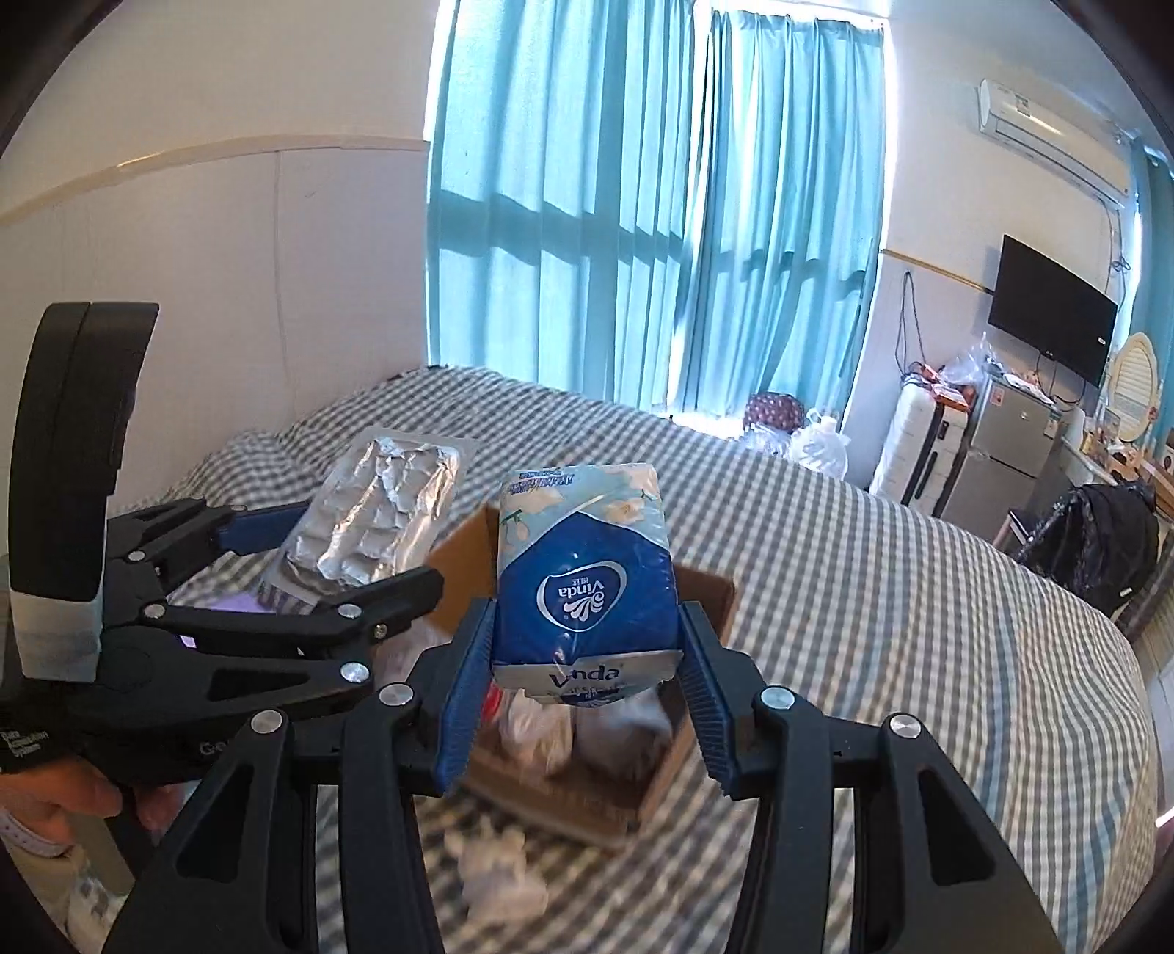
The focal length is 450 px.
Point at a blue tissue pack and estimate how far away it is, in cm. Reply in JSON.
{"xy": [585, 630], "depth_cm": 10.8}
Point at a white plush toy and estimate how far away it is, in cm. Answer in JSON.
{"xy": [495, 853], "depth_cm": 19.9}
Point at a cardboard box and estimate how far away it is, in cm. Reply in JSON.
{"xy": [580, 803], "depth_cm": 18.3}
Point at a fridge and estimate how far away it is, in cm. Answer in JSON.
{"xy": [968, 501], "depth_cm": 135.5}
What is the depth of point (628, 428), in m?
0.68
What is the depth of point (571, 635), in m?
0.11
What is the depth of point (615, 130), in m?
1.14
